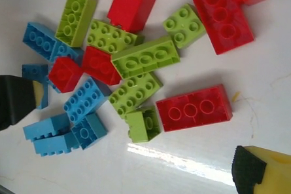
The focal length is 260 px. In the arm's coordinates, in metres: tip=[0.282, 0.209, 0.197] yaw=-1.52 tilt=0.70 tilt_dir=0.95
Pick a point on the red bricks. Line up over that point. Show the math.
Red bricks: pixel (223, 22)
Going straight down, the gripper lands at: (213, 94)
Offset right in the image ≈ 0.007 m
Offset up in the image ≈ 0.064 m
Image right, in the arm's axes = (cos(yaw), sin(yaw)) = (cos(-1.52), sin(-1.52)) = (0.051, -0.999)
Image up, in the arm's axes = (-sin(yaw), cos(yaw)) = (0.999, 0.051)
Move = offset right × image right + offset up × image up = 0.007 × (0.051, -0.999) + 0.064 × (0.999, 0.051) = (0.064, -0.004) m
New position = tip + move = (0.282, 0.209) + (0.064, -0.004) = (0.346, 0.205) m
Length of the move = √(0.064² + (-0.004)²) = 0.064 m
Lined up to begin with (within 0.02 m)? 0.064 ≥ 0.02, so no
